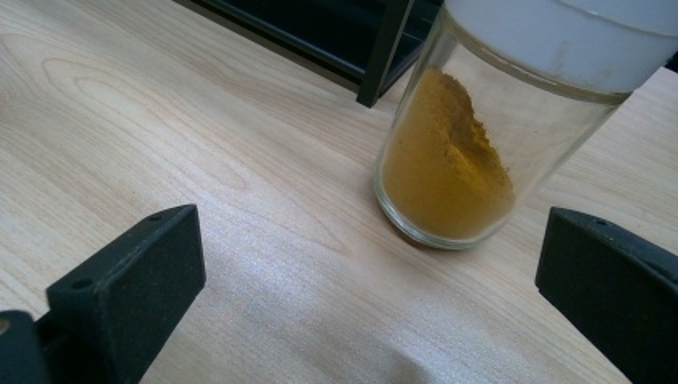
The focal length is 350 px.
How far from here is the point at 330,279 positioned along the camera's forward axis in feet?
0.31

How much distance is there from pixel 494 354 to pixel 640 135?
0.647ft

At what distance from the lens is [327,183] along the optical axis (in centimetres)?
11.8

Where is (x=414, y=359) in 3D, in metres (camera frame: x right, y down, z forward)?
(0.019, 0.041, 0.086)

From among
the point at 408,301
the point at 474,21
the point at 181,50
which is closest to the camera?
the point at 474,21

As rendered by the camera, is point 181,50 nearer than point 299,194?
No

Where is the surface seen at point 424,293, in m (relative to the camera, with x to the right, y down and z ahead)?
(0.025, 0.028, 0.099)

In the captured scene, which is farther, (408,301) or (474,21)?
(408,301)

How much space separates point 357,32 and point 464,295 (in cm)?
13.8

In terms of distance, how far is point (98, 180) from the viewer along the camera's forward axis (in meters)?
0.10

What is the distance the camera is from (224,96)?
0.14 m

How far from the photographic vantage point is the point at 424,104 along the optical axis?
0.279 ft

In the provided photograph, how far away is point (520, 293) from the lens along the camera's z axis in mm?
107

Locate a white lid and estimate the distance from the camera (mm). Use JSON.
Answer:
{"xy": [563, 40], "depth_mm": 58}

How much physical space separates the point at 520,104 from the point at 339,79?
0.344 feet

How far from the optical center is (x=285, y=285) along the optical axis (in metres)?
0.09

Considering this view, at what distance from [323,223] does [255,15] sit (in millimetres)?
117

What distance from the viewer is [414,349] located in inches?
3.44
